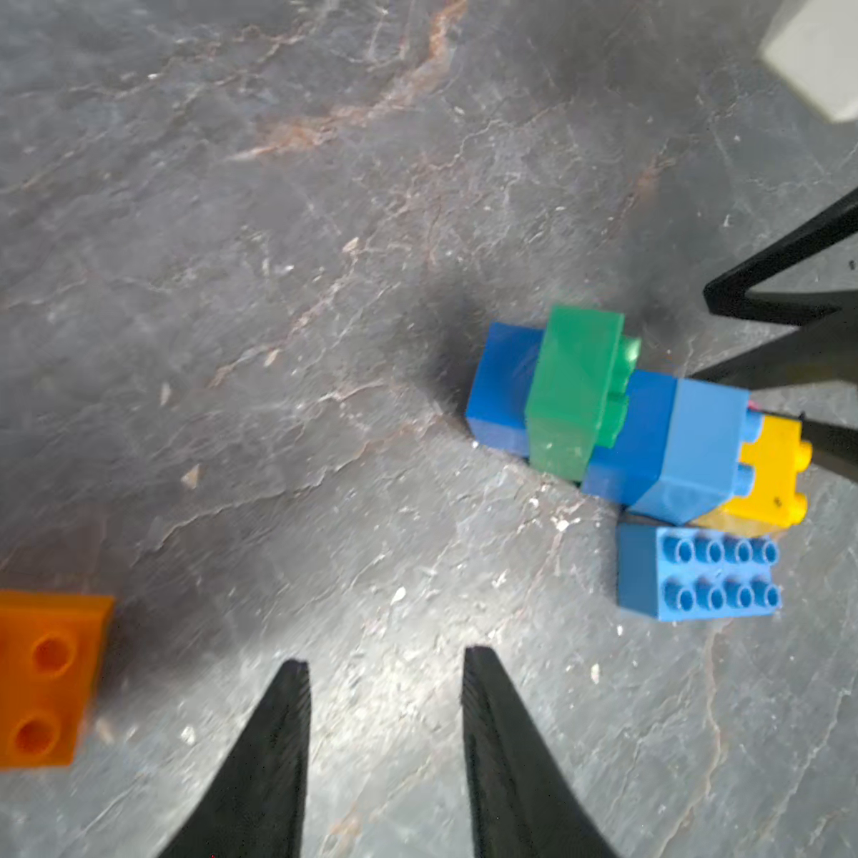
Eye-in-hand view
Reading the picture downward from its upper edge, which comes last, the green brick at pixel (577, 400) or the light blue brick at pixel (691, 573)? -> The light blue brick.
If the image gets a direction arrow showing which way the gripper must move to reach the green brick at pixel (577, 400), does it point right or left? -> Right.
